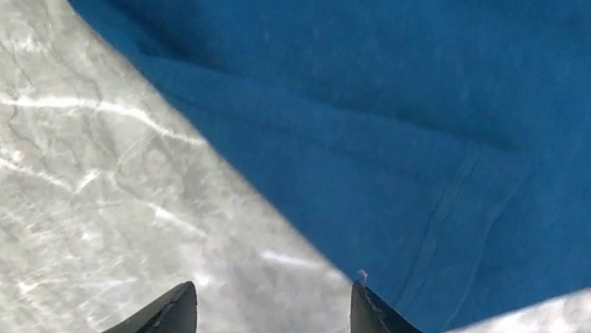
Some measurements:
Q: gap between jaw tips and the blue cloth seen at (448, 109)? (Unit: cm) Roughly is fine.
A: 9
